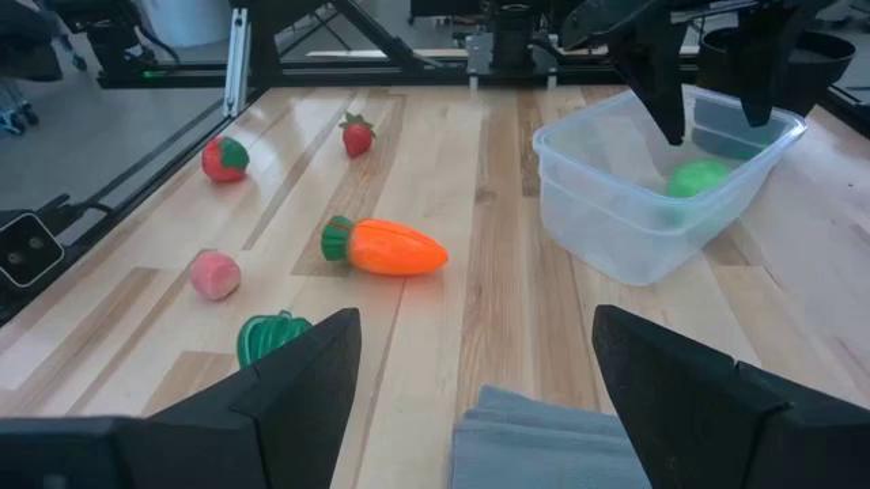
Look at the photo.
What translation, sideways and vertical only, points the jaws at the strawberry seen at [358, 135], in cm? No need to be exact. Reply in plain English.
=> The move is 9 centimeters to the left and 0 centimeters up.
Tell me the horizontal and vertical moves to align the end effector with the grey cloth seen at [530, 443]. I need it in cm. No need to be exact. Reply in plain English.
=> Translate 4 centimeters to the right and 11 centimeters down.
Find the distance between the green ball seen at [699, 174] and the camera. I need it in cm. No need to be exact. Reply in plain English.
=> Somewhere near 33 centimeters.
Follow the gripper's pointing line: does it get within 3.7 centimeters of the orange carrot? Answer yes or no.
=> no
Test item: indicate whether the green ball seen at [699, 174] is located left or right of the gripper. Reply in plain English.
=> From what I can see, right.
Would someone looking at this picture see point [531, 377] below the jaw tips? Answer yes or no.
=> Yes.
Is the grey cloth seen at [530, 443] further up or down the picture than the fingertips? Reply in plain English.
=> In the picture, the grey cloth seen at [530, 443] appears further down.
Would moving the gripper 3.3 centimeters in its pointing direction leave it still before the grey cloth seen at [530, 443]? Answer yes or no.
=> yes
